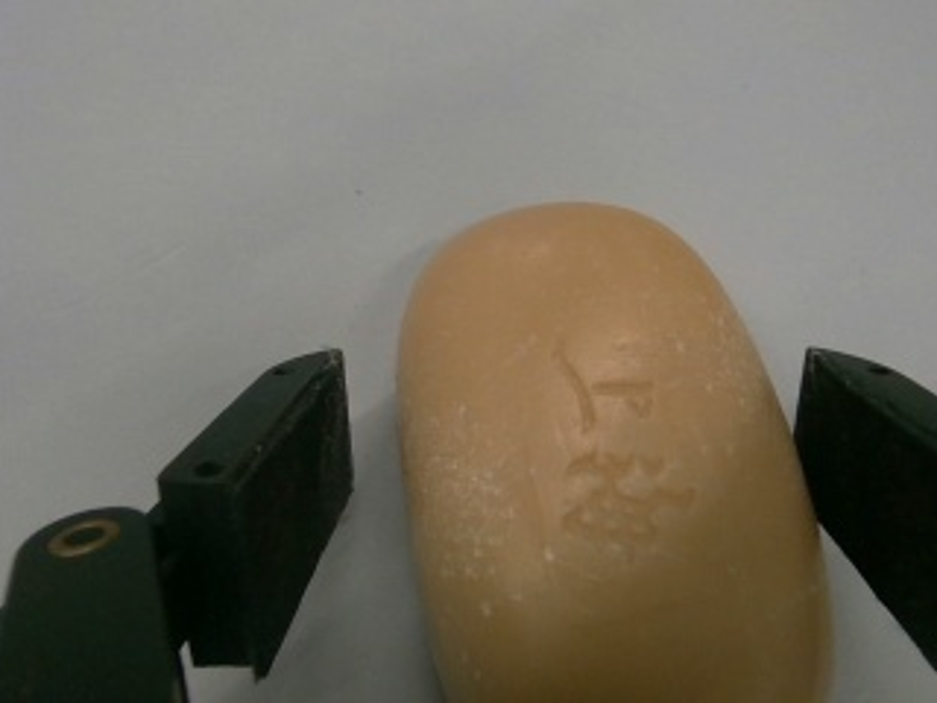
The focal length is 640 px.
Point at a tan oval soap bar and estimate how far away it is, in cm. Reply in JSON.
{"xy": [616, 543], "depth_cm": 7.9}
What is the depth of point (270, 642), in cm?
6.9
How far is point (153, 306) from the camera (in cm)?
11.9
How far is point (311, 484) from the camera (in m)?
0.078
